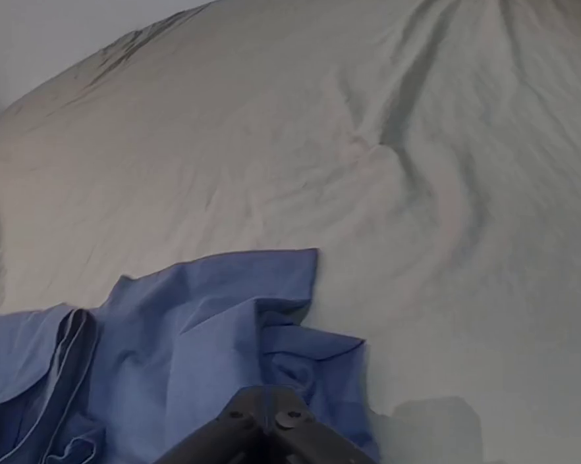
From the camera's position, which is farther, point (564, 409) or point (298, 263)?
point (298, 263)

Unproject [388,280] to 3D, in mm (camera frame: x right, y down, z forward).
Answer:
(70, 35, 259)

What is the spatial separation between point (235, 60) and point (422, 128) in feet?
1.409

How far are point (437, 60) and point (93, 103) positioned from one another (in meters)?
0.741

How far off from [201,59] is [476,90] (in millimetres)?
554

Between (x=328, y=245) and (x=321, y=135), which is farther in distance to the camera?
(x=321, y=135)

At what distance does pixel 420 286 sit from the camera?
0.249 metres

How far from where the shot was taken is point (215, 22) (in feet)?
3.012

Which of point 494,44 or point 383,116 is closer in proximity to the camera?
point 383,116

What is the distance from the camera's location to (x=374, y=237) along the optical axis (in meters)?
0.289

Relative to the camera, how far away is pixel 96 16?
1.140m

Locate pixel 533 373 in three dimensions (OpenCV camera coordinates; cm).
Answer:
(14.7, 8.5, 18.5)

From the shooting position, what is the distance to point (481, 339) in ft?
0.692

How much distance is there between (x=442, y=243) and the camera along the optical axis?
265 mm

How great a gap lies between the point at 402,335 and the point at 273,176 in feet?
0.693

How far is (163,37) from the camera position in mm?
1003

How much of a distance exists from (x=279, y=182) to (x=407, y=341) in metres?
0.201

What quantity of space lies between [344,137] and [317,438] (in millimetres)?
344

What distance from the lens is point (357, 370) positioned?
213mm

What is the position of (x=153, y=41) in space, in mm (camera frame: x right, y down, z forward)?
(-419, -587, 1005)

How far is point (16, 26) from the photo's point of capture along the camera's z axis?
1083 millimetres

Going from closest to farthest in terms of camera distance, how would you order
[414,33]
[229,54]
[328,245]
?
[328,245] < [414,33] < [229,54]

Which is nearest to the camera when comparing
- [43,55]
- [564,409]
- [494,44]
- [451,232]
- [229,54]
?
[564,409]
